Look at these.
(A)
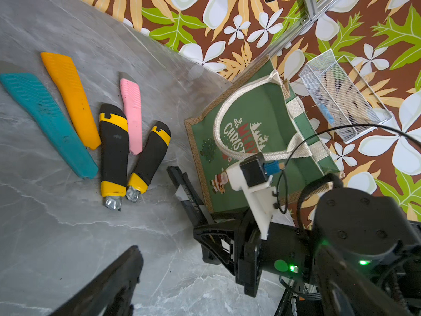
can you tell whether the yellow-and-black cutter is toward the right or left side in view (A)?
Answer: Left
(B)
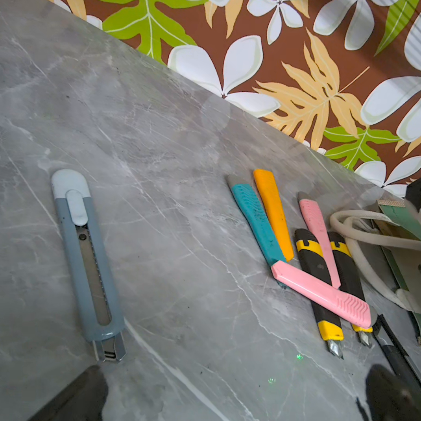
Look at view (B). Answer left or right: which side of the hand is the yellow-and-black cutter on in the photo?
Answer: Right
